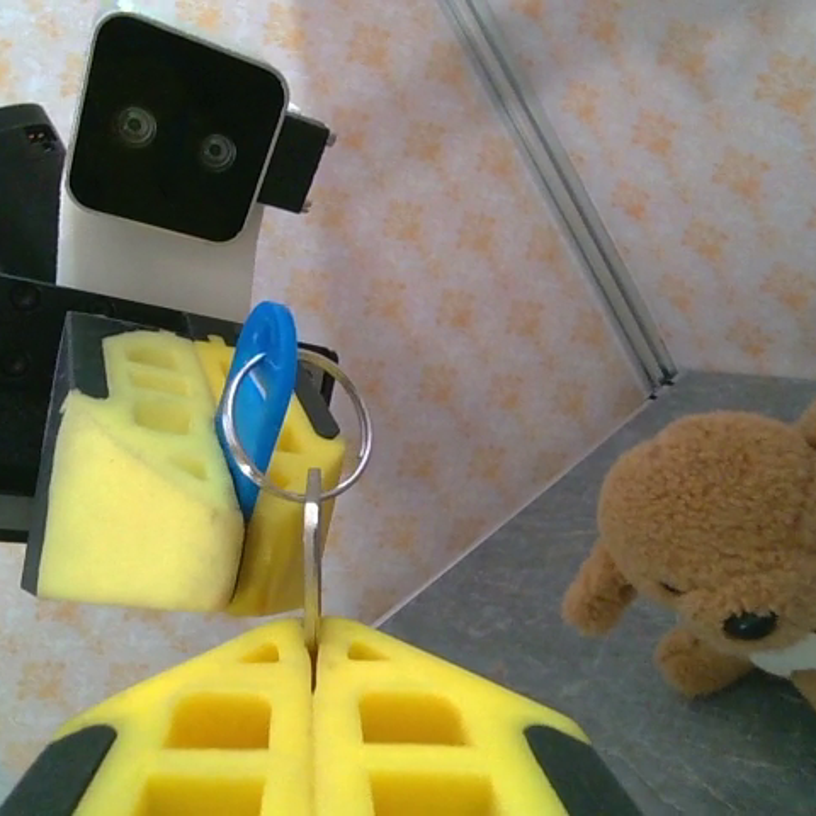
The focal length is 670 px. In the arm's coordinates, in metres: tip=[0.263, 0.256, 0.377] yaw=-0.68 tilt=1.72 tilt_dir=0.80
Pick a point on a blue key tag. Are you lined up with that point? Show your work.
Blue key tag: at (267, 335)
Spot straight below the gripper: below the picture
Offset right in the picture ≈ 0.016 m
Offset up in the picture ≈ 0.019 m
Picture right, in the arm's axes = (cos(yaw), sin(yaw)) = (cos(-0.68), sin(-0.68)) = (0.778, -0.629)
Picture up, in the arm's axes = (-sin(yaw), cos(yaw)) = (0.629, 0.778)
Move = offset right × picture right + offset up × picture up = 0.016 × (0.778, -0.629) + 0.019 × (0.629, 0.778) = (0.024, 0.005) m
New position = tip + move = (0.263, 0.256) + (0.024, 0.005) = (0.287, 0.261) m
Distance to move = √(0.024² + 0.005²) = 0.025 m
Lined up (within 0.02 m)? 0.025 ≥ 0.02, so no
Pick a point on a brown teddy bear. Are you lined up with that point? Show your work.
Brown teddy bear: at (725, 514)
Spot straight below the gripper: below the picture
Offset right in the picture ≈ 0.122 m
Offset up in the picture ≈ 0.209 m
Picture right, in the arm's axes = (cos(yaw), sin(yaw)) = (cos(-0.68), sin(-0.68)) = (0.778, -0.629)
Picture up, in the arm's axes = (-sin(yaw), cos(yaw)) = (0.629, 0.778)
Move = offset right × picture right + offset up × picture up = 0.122 × (0.778, -0.629) + 0.209 × (0.629, 0.778) = (0.226, 0.086) m
New position = tip + move = (0.263, 0.256) + (0.226, 0.086) = (0.489, 0.342) m
Distance to move = √(0.226² + 0.086²) = 0.242 m
Lined up (within 0.02 m)? 0.242 ≥ 0.02, so no
